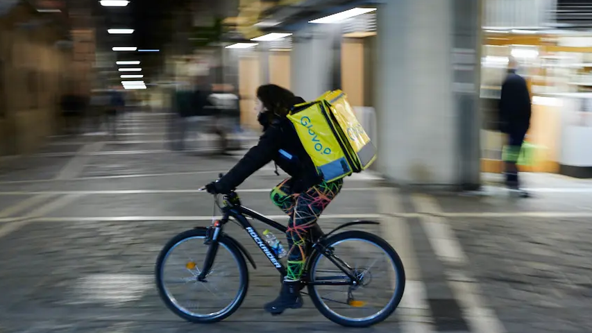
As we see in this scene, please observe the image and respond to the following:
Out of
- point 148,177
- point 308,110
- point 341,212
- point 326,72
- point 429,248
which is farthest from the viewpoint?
point 326,72

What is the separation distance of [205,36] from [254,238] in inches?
846

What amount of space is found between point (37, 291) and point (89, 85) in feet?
135

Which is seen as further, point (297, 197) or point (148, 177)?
point (148, 177)

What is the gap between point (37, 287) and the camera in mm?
6363

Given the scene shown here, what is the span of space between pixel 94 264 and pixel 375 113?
6.45m

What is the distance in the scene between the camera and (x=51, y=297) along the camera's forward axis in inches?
239

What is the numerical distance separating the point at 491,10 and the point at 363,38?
265 centimetres

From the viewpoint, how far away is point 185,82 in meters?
18.1

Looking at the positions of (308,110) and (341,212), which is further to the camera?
(341,212)

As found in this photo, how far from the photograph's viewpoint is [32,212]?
32.3ft

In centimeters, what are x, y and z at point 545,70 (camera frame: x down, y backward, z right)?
(-158, -1259, 411)

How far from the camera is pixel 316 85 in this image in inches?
653

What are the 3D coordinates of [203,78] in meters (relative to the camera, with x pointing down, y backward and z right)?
(-1.95, -16.95, -2.05)

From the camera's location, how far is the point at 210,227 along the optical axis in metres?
5.21

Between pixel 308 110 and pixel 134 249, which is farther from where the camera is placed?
pixel 134 249

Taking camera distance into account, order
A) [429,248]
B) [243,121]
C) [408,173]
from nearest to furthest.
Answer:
[429,248], [408,173], [243,121]

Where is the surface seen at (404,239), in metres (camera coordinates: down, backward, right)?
(0.75, -7.85, 1.11)

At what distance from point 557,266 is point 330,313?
2585 millimetres

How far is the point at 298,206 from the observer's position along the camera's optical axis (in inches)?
202

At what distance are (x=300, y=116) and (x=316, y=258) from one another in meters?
0.99

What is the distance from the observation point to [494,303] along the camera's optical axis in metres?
5.73

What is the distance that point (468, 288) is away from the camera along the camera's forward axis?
6.13 meters
